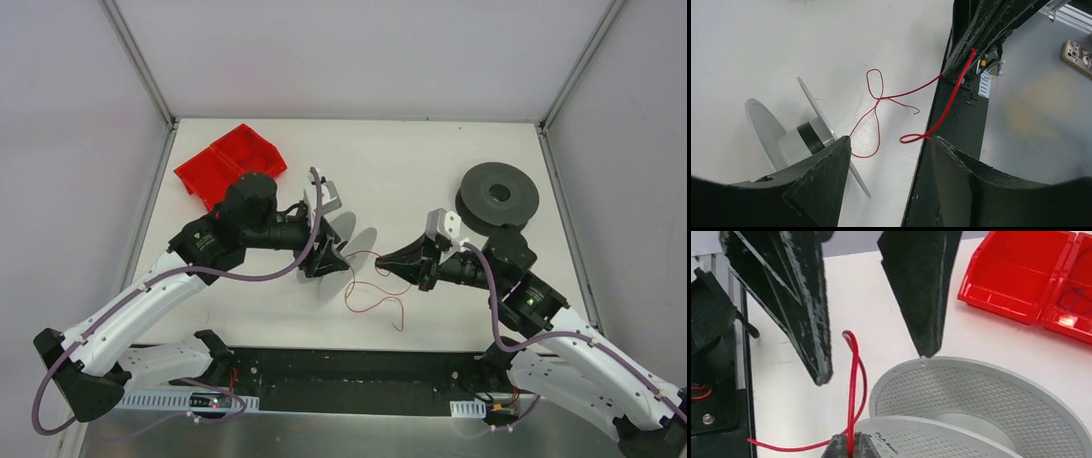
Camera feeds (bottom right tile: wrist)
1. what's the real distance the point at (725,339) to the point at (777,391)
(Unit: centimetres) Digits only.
13.0
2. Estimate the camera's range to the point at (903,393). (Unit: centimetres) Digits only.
35.9
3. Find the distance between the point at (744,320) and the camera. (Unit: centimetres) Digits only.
60.2
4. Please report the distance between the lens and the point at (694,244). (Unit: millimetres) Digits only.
747
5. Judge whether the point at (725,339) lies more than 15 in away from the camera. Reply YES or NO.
YES
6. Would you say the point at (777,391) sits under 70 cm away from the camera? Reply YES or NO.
YES
